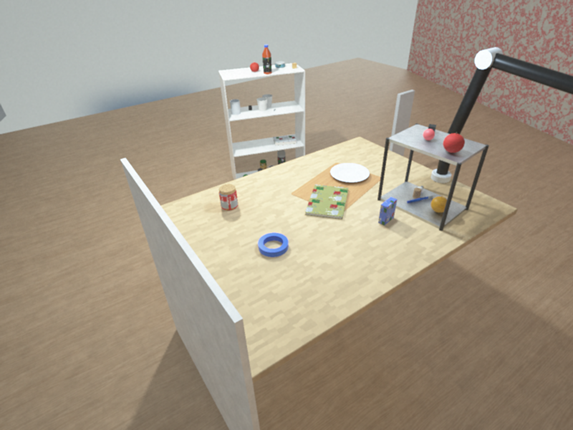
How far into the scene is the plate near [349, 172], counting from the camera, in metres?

Approximately 1.81 m.

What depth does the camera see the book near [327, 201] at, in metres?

Approximately 1.58 m.

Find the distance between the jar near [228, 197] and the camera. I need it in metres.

Approximately 1.53 m.

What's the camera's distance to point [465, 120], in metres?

Approximately 1.52 m.

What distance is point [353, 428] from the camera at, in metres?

Approximately 1.61 m.

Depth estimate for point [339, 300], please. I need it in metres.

Approximately 1.15 m.

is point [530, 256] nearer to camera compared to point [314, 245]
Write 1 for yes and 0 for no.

0

